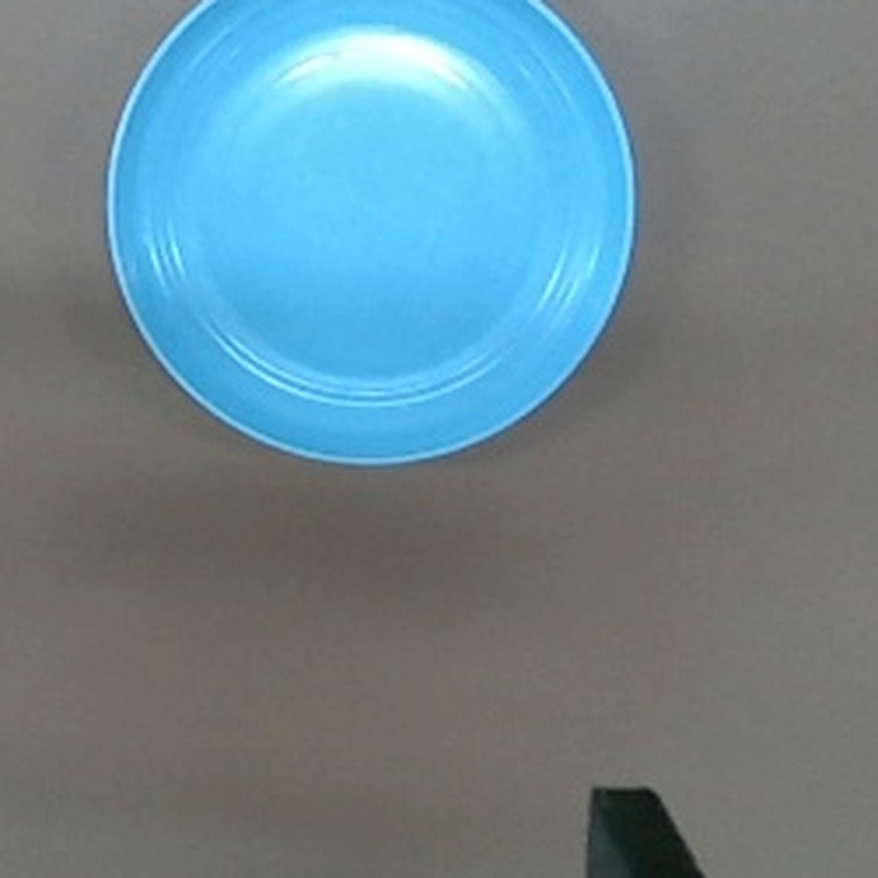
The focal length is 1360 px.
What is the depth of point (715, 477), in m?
0.546
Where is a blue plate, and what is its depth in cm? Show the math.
Location: (372, 159)
Edges: (110, 202), (634, 202)
Span in pixels = 634 − 110 = 524 px
Actual span ≈ 19.6 cm
Distance from the camera = focal length × actual span / span in pixels = 1360 × 19.6 / 524 = 50.9 cm
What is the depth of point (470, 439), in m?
0.523
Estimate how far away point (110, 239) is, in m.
0.511
